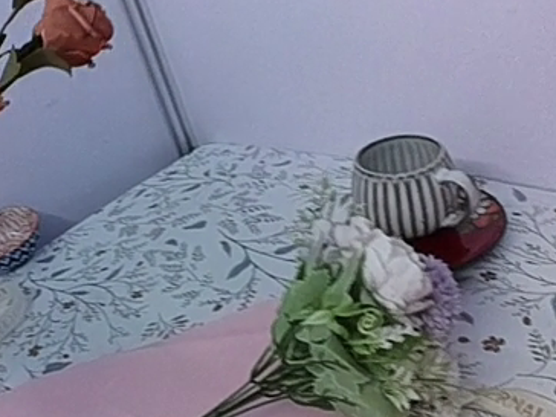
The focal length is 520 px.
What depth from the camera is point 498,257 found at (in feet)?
1.450

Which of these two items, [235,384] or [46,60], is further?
[235,384]

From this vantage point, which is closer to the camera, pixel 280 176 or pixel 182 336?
pixel 182 336

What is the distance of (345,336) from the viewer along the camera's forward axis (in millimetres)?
292

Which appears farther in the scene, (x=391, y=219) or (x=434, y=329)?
(x=391, y=219)

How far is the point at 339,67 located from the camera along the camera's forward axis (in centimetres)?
63.2

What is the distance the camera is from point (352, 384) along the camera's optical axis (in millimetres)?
292

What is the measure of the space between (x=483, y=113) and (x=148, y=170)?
58.7cm

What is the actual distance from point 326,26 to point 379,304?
1.378 feet

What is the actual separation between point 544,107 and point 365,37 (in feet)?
0.713

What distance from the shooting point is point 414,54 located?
55.0 centimetres

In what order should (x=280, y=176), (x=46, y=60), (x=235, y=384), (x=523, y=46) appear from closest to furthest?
(x=46, y=60), (x=235, y=384), (x=523, y=46), (x=280, y=176)

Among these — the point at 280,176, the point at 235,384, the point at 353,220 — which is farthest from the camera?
the point at 280,176

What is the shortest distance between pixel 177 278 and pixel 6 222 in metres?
0.339

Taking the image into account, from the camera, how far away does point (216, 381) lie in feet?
1.293

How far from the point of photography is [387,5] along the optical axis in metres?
0.538

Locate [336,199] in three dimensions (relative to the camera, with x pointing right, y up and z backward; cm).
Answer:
(6.9, 1.1, -60.7)

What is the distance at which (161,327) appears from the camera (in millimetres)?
476

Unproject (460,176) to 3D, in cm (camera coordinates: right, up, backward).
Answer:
(15.7, 2.9, -43.0)

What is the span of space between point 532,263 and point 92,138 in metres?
0.679

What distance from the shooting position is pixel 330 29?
60.7 centimetres

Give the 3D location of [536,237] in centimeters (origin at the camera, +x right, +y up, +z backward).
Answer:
(24.5, -2.2, -45.0)

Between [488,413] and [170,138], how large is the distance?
0.748 metres
